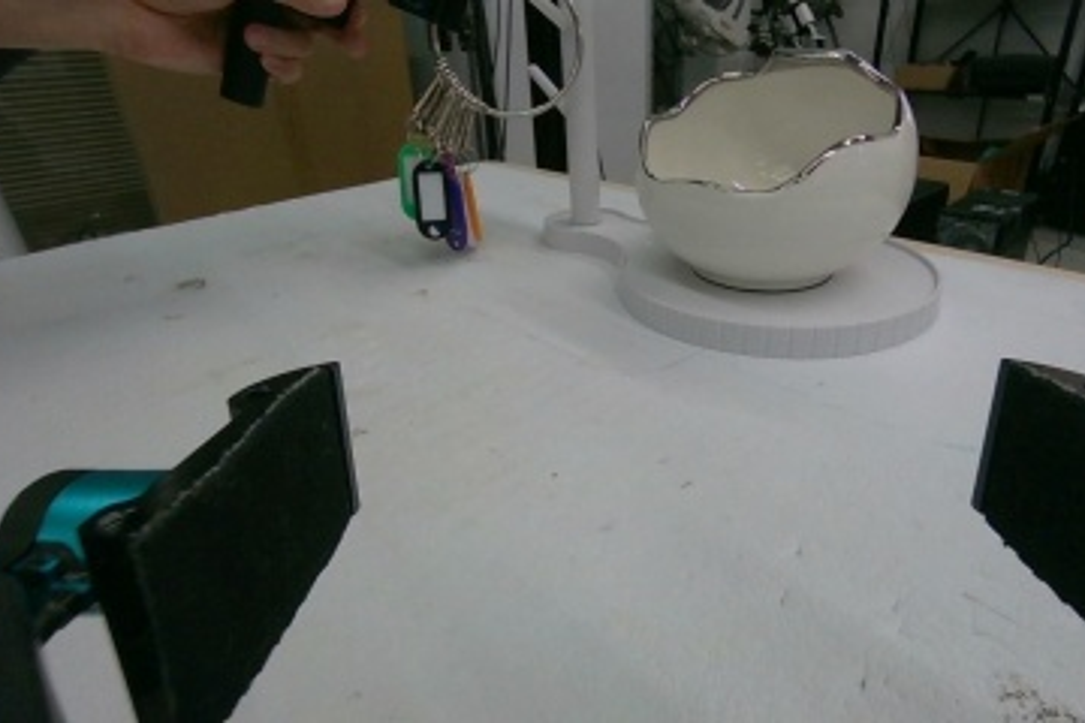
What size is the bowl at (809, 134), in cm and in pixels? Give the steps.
Physical span ≈ 12.2 cm
Edges: (651, 223), (914, 126)
Span in the image = √((914 − 651)² + (223 − 126)²) = 280 px
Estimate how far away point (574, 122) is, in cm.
41.3
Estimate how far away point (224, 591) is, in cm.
6.2
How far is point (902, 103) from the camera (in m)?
0.29
